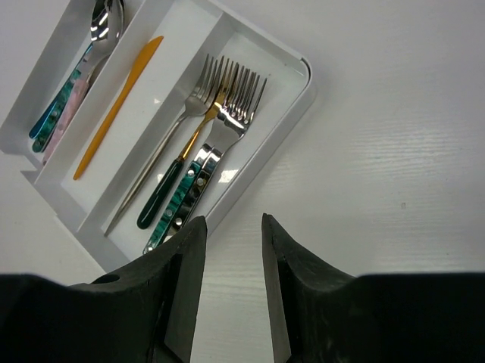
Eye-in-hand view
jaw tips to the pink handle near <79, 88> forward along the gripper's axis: 8.2 inches
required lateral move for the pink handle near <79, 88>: Left
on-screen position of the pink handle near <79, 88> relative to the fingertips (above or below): Above
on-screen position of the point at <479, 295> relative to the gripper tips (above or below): Below
